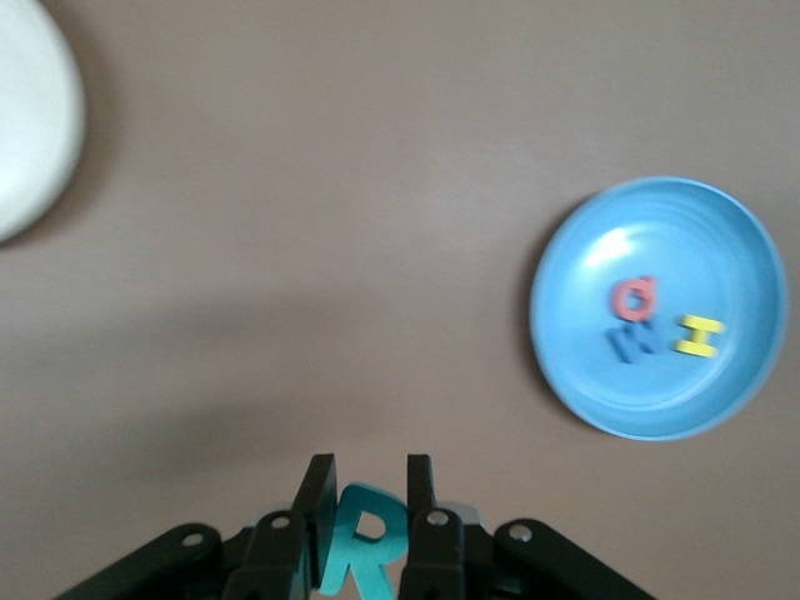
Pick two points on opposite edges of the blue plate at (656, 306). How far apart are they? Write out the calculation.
Real size: about 19.9 cm
Edge pixels: (658, 178), (658, 440)
Size in the image = 440 - 178 = 262 px
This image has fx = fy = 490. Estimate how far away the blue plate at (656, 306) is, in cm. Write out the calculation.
Depth = focal length * real size / size in the image = 490 * 19.9 / 262 = 37.2 cm
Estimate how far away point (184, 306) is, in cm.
35.3
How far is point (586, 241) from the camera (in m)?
0.36
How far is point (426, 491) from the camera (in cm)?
13.2
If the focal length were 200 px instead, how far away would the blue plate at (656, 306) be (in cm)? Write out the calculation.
Depth = focal length * real size / size in the image = 200 * 19.9 / 262 = 15.2 cm
